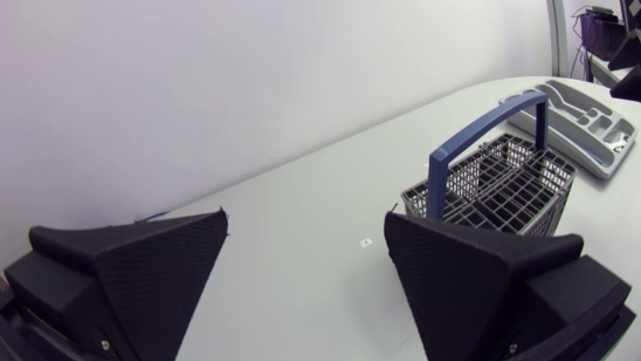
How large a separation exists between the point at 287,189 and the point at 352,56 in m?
0.393

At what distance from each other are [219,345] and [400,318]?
26.8cm

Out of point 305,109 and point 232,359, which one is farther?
point 305,109

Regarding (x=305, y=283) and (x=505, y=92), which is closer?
(x=305, y=283)

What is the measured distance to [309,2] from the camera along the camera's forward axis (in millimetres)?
557

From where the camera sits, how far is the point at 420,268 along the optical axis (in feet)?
0.256

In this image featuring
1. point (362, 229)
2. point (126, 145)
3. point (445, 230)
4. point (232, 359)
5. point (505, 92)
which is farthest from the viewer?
point (505, 92)

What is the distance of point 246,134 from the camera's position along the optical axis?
68.1 cm

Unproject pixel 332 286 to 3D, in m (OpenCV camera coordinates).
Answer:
(0.020, 0.162, 0.383)

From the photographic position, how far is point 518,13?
2.373 feet

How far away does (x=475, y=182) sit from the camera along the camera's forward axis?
29.6cm

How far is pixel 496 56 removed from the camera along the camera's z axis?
797 millimetres

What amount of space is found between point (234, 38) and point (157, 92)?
241 mm

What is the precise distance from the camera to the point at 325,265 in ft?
1.379

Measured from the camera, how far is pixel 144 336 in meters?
0.050

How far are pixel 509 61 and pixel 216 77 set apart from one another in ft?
3.645

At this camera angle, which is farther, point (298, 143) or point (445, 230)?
point (298, 143)

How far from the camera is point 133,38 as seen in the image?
46.3 centimetres

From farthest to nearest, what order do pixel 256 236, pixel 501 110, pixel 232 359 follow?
pixel 256 236 > pixel 232 359 > pixel 501 110

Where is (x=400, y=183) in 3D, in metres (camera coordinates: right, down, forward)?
(0.163, 0.008, 0.525)

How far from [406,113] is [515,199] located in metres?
0.572

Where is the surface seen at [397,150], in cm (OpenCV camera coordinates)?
(18.6, -7.0, 62.3)

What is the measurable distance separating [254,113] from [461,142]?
0.555m
